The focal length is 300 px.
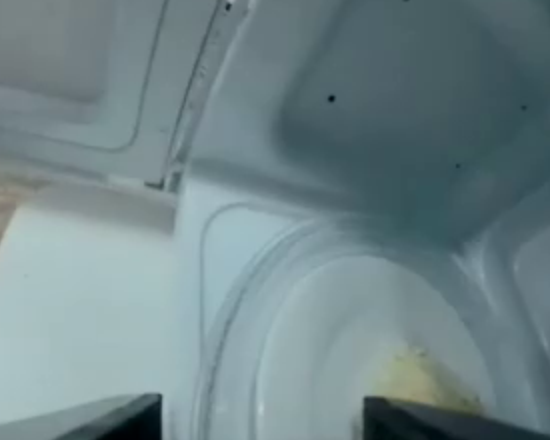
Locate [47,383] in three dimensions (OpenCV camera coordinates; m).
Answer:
(-0.101, 0.071, 0.102)

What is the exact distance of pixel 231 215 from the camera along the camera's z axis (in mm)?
150

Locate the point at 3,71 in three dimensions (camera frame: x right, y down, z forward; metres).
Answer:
(-0.131, -0.076, 0.109)

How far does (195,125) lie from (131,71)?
3.9 cm

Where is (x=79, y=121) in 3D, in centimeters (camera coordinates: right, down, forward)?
(-10.0, -5.2, 13.5)

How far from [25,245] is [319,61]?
17.3 centimetres

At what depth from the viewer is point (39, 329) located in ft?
0.373

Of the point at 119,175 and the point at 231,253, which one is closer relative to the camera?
the point at 231,253

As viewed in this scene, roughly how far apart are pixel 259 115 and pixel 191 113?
32 millimetres

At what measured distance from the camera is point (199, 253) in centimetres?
13.2

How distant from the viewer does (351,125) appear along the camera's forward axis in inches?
5.98

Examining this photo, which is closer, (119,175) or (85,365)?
(85,365)

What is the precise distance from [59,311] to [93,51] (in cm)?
12.2

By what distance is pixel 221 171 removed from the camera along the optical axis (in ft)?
0.518

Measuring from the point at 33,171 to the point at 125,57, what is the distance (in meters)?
0.103

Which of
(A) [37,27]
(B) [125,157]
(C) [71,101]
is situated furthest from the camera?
(B) [125,157]

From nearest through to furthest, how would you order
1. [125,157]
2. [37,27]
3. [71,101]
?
[37,27] < [71,101] < [125,157]

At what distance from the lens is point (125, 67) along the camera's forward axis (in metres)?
0.118

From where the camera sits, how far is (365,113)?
0.148 m

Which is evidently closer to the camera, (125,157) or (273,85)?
(273,85)

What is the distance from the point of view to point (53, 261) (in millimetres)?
134

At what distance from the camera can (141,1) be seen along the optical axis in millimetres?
98

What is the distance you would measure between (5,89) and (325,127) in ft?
0.545
